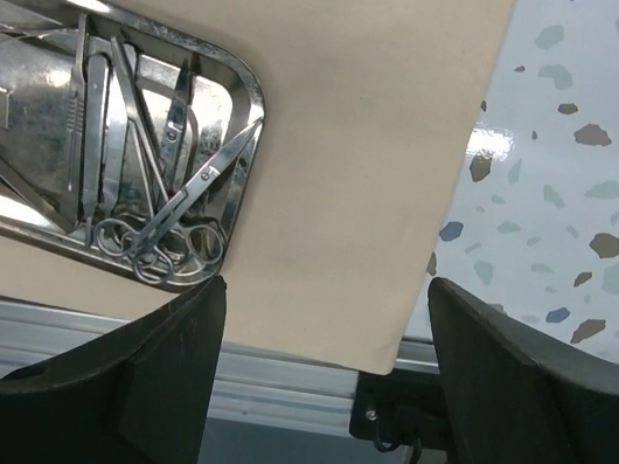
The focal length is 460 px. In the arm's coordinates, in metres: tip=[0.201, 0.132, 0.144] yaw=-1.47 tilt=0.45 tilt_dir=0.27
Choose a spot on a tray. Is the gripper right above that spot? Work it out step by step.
Tray: pixel (11, 84)
Spot straight below the gripper: (347, 166)
Error right in the image ~ -0.195 m
Error up in the image ~ 0.047 m
Image right, in the arm's axes = (cos(yaw), sin(yaw)) = (cos(-1.47), sin(-1.47)) = (0.101, -0.995)
Image up, in the arm's axes = (-sin(yaw), cos(yaw)) = (0.995, 0.101)
Move = error right * image right + error up * image up = -0.195 * (0.101, -0.995) + 0.047 * (0.995, 0.101) = (0.027, 0.199) m
New position = tip + move = (0.201, 0.132) + (0.027, 0.199) = (0.228, 0.331) m
Length of the move = sqrt(0.027**2 + 0.199**2) = 0.201 m
Lined up (within 0.02 m)? 0.201 >= 0.02, so no
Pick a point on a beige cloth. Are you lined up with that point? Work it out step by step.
Beige cloth: pixel (369, 42)
Spot straight below the gripper: (347, 166)
Error right in the image ~ 0.011 m
Error up in the image ~ 0.068 m
Image right, in the arm's axes = (cos(yaw), sin(yaw)) = (cos(-1.47), sin(-1.47)) = (0.101, -0.995)
Image up, in the arm's axes = (-sin(yaw), cos(yaw)) = (0.995, 0.101)
Move = error right * image right + error up * image up = 0.011 * (0.101, -0.995) + 0.068 * (0.995, 0.101) = (0.069, -0.004) m
New position = tip + move = (0.201, 0.132) + (0.069, -0.004) = (0.270, 0.128) m
Length of the move = sqrt(0.069**2 + (-0.004)**2) = 0.069 m
Lined up (within 0.02 m)? 0.069 >= 0.02, so no
